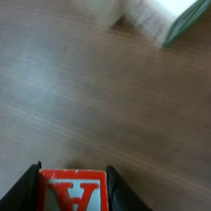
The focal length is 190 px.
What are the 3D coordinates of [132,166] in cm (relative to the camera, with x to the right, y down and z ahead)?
(1.4, 3.3, 10.7)

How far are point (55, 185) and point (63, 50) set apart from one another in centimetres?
8.1

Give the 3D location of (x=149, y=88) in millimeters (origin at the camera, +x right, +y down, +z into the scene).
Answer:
(24, -9, 110)

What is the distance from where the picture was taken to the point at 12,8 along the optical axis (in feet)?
0.410

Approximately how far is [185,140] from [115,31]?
0.072 meters

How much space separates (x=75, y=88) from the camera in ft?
0.375

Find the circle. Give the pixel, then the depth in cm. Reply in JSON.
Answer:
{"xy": [163, 18], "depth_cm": 8.5}

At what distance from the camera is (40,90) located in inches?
4.57

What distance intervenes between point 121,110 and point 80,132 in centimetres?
2.7

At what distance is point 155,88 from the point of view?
110 mm

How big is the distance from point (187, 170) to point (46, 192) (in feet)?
0.236

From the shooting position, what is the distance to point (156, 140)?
10.7 cm

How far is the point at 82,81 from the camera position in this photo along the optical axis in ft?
0.375

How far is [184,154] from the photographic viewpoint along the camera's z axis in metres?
0.105

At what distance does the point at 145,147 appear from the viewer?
107 millimetres
